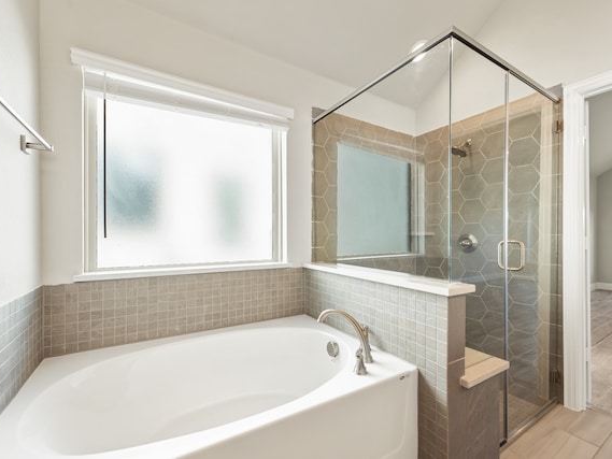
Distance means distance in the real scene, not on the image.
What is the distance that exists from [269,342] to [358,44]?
219 centimetres

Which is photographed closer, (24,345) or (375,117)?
(24,345)

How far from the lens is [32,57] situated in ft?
4.19

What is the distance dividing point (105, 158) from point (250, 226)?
91 centimetres

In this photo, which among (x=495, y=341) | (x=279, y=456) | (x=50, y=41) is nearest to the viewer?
(x=279, y=456)

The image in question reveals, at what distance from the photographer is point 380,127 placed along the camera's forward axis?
2.28 meters

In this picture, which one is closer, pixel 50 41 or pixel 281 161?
pixel 50 41

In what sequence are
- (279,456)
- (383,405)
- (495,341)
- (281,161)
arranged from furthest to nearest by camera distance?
(281,161), (495,341), (383,405), (279,456)

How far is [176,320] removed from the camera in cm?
167

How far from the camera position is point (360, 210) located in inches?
88.9

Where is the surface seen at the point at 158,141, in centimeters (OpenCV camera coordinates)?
(-88, -53, 171)

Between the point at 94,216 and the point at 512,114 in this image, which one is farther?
the point at 512,114

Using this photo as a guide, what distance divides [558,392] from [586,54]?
6.96ft

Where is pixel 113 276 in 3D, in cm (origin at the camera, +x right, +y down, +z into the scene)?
(-102, 25, 151)

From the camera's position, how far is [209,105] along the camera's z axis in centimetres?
178

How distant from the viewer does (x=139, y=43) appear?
1.56 m

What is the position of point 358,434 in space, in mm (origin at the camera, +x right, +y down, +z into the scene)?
(200, 777, 1064)

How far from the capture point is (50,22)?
4.52 feet

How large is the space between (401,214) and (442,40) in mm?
1166

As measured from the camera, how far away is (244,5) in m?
1.70

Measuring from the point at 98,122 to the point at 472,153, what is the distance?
7.31ft

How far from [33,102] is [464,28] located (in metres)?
2.77

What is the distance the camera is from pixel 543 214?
1.83m
